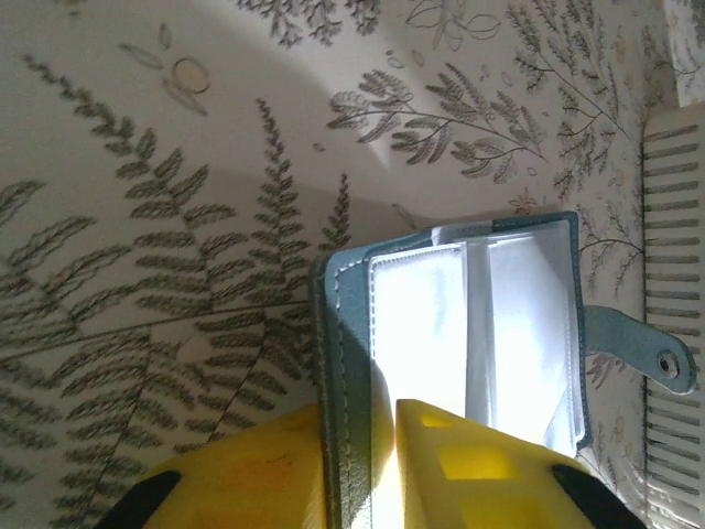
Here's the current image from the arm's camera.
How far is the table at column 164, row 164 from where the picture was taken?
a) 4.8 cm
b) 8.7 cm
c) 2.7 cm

b

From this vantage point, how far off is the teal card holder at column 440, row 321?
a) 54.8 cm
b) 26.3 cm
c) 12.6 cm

c

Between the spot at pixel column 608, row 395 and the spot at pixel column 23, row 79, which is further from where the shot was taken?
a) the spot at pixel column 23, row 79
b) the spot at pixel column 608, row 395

b

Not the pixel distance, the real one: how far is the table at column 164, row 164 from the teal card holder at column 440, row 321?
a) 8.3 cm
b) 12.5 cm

a

